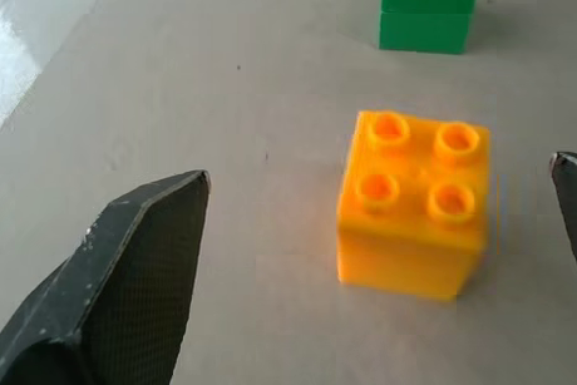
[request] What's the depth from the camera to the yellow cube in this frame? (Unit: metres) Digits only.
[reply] 0.103
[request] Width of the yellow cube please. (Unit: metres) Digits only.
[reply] 0.031
